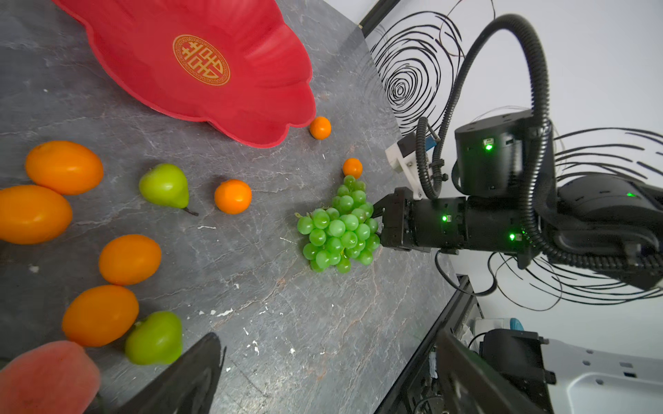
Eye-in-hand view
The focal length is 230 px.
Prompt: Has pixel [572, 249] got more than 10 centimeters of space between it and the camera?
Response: Yes

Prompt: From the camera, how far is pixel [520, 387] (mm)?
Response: Around 270 millimeters.

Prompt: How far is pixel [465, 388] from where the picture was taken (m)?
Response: Pixel [465, 388] sits about 0.073 meters away.

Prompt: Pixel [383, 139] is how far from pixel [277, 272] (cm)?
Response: That's roughly 39.8 centimeters.

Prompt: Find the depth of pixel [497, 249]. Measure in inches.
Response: Approximately 9.1 inches.

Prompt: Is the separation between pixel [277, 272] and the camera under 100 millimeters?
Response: No

